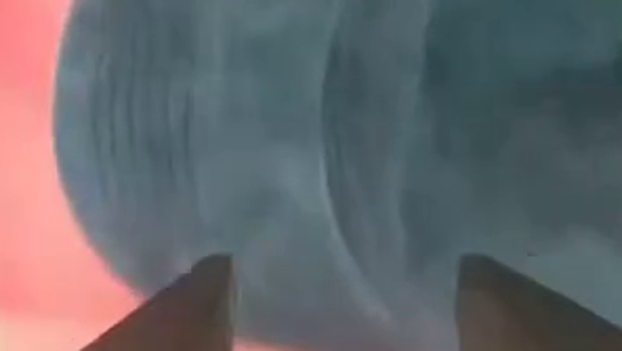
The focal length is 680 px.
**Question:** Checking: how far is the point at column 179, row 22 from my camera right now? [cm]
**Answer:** 16.9 centimetres or so.

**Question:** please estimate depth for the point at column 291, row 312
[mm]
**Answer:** Its depth is about 185 millimetres.

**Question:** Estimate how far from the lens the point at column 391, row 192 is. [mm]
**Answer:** 176 millimetres, roughly.

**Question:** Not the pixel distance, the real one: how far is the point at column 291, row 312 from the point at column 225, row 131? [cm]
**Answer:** 5.2 centimetres or so.

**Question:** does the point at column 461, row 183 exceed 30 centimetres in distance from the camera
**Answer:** No

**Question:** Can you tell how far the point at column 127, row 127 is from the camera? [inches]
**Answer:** The camera is 6.9 inches from the point at column 127, row 127.

